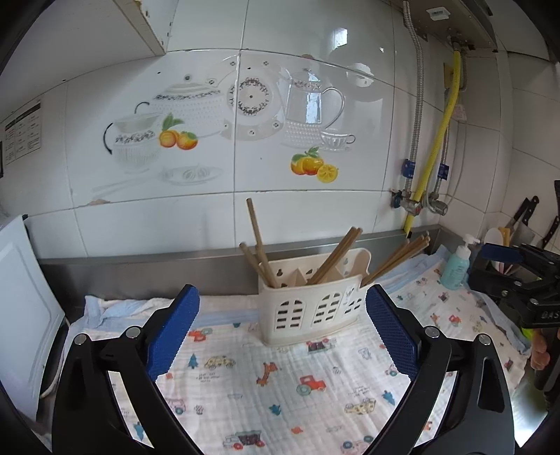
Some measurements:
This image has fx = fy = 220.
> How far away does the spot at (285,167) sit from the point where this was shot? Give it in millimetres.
368 mm.
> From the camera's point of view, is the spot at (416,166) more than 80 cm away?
Nope.
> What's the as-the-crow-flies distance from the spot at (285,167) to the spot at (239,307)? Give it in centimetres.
27.8 cm.
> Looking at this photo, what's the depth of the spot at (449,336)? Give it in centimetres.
31.3 cm.
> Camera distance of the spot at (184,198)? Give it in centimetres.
33.5 cm.
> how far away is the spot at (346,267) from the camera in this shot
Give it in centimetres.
37.4 cm.
